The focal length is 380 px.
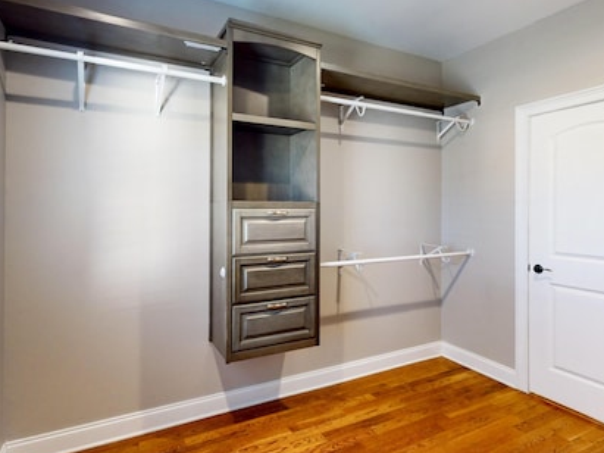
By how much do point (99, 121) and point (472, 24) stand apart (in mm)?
2556

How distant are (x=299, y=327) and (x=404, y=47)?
2.37m

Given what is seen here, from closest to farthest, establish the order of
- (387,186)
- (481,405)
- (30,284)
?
(30,284) < (481,405) < (387,186)

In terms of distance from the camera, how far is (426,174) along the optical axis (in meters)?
3.26

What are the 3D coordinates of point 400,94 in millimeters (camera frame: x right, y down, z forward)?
(780, -1037, 2902)

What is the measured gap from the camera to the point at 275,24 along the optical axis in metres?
2.59

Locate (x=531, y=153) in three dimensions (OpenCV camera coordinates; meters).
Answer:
(1.68, -0.53, 2.67)

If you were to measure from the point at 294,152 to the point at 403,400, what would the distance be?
1840 millimetres

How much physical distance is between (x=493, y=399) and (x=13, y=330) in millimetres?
2912

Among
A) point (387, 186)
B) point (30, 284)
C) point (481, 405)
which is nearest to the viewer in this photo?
point (30, 284)

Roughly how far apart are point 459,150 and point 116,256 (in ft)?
8.83

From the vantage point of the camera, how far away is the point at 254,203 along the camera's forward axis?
2082 mm

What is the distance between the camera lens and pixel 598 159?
2.30m

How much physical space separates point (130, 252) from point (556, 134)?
2856 millimetres

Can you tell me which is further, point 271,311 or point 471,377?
point 471,377

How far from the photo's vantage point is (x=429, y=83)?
3.23 metres

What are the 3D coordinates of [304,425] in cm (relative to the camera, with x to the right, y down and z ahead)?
(3, 119, 237)

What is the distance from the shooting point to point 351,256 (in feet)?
9.60

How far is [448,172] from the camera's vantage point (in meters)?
3.25

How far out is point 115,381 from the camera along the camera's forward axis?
7.36 feet

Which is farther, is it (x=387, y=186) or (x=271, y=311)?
(x=387, y=186)

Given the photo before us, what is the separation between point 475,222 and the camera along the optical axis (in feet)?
10.0
